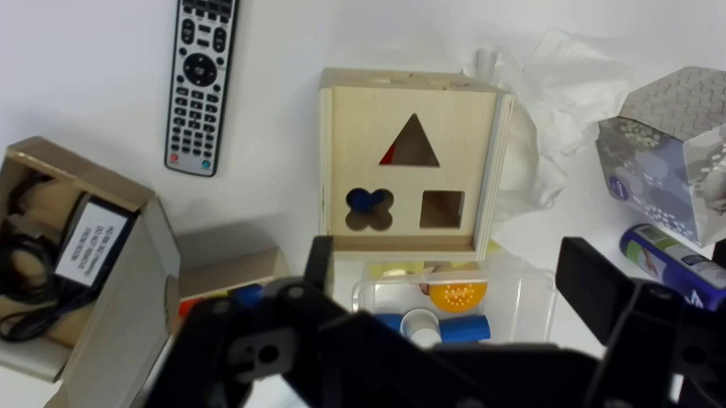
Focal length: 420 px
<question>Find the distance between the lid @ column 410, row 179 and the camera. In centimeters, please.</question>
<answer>33.8 cm</answer>
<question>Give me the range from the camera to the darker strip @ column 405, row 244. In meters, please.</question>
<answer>0.361 m</answer>
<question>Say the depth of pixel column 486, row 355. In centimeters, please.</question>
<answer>9.4 cm</answer>
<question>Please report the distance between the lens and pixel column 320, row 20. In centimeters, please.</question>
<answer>39.4 cm</answer>
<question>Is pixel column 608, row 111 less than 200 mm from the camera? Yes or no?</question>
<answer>no</answer>
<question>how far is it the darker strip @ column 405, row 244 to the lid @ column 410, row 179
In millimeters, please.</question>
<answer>60 mm</answer>
